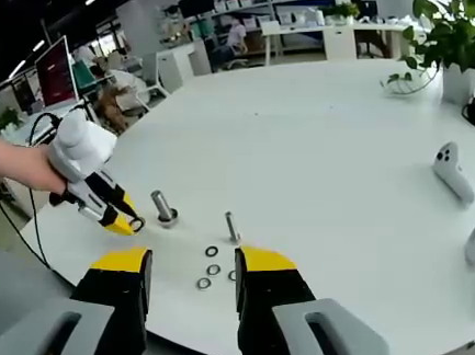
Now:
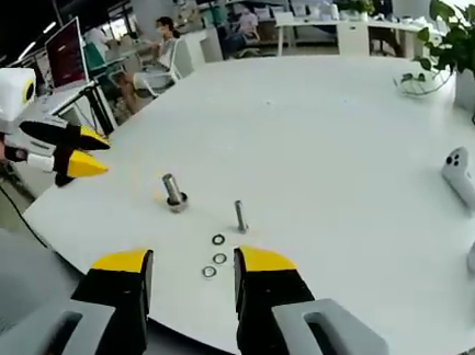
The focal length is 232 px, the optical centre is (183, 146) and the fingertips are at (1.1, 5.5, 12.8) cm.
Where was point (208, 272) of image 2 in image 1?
[203, 283]
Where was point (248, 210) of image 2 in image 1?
[238, 220]
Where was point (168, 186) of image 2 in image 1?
[157, 203]
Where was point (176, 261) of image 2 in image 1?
[169, 274]
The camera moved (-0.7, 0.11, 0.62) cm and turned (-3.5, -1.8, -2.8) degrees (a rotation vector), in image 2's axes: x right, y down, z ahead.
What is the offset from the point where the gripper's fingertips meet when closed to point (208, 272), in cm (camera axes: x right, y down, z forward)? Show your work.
Match in image 1: (203, 283)
Lens distortion: too large to triangulate
Depth ≈ 26.9 cm
Right of the camera ≈ 3.3 cm
Down from the camera ≈ 16.4 cm
From the fingertips = (right, down, depth) - fingertips = (3.3, 16.4, 26.9) - (1.1, 5.5, 12.8) = (2.2, 10.9, 14.1) cm
Is that point where the fingertips would close? no
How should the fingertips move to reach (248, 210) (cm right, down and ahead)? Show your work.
Match in image 1: (238, 220)
Lens distortion: small
With the camera's turn undone = (238, 220) rotated by (3.5, 1.8, 2.8) degrees = (241, 208)
Shift in x = 241 - 248 = -7 px, too small to triangulate
Depth ≈ 33.9 cm
Right of the camera ≈ 10.0 cm
Down from the camera ≈ 9.9 cm
From the fingertips = (right, down, depth) - fingertips = (10.0, 9.9, 33.9) - (1.1, 5.5, 12.8) = (8.9, 4.4, 21.1) cm
Is that point where the fingertips would close? no
